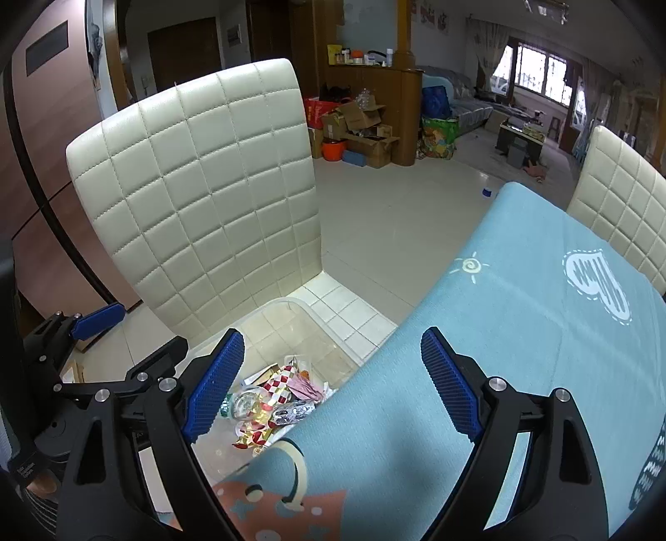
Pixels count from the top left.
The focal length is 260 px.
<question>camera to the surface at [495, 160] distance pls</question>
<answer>about 227.9 cm</answer>
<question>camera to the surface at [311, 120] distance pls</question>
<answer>about 198.9 cm</answer>
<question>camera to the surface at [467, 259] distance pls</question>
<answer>about 25.9 cm</answer>
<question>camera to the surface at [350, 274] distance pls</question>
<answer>about 127.0 cm</answer>
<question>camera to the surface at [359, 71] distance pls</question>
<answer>about 170.5 cm</answer>
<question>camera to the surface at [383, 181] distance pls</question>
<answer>about 187.1 cm</answer>
